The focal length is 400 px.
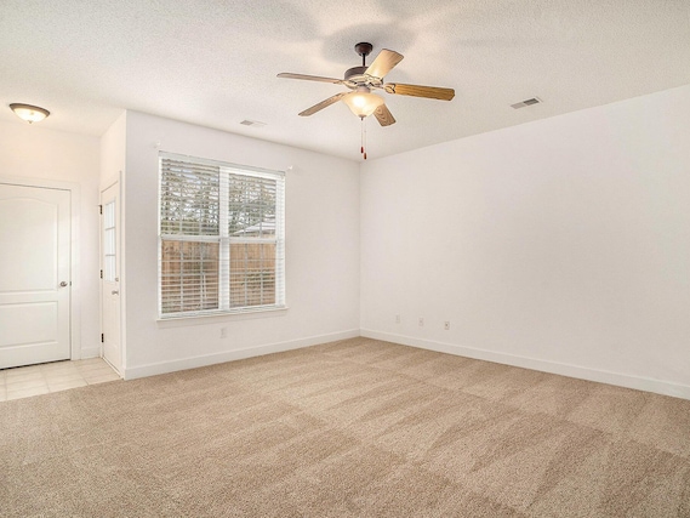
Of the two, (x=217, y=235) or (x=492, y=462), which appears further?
(x=217, y=235)

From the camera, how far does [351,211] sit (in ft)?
20.7

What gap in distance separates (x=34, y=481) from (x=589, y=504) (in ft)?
9.97

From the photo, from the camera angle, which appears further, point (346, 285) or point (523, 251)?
point (346, 285)

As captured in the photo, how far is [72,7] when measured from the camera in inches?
96.9

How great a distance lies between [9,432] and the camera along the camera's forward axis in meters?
2.99

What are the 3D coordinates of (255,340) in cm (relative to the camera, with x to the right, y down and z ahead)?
(-114, 104, 515)

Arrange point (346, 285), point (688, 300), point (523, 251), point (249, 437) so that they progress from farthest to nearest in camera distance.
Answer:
1. point (346, 285)
2. point (523, 251)
3. point (688, 300)
4. point (249, 437)

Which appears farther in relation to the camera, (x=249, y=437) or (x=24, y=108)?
(x=24, y=108)

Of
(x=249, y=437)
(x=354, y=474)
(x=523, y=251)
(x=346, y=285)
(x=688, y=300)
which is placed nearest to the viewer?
(x=354, y=474)

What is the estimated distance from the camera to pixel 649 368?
11.9 ft

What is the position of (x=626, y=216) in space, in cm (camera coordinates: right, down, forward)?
(271, -41, 375)

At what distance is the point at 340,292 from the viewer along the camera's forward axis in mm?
6143

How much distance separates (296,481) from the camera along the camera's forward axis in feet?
7.43

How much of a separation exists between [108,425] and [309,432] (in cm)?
155

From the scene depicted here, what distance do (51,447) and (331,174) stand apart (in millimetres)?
4502

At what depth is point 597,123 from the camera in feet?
12.8

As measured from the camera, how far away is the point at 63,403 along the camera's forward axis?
3.57 metres

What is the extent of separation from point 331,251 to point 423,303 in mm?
1571

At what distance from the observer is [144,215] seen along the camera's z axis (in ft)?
14.2

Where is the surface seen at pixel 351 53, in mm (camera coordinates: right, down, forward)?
(47, -1517, 2957)

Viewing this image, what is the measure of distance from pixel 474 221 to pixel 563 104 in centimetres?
160

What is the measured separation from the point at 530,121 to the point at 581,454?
3.42 m
